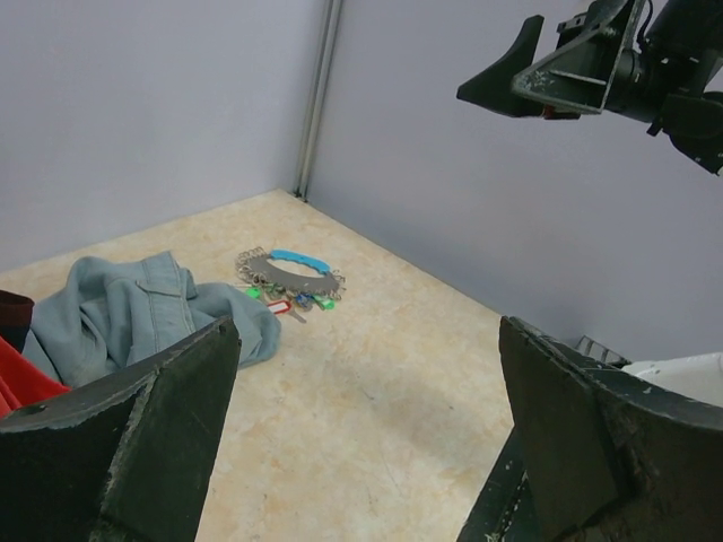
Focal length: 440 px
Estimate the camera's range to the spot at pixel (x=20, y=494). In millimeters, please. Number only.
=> 61
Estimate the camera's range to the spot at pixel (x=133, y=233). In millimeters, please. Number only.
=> 789
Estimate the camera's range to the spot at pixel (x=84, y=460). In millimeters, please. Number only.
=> 70
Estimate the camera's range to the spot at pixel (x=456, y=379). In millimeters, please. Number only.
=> 684
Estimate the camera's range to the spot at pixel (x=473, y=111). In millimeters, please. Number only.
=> 819
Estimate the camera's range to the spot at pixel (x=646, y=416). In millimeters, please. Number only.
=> 72
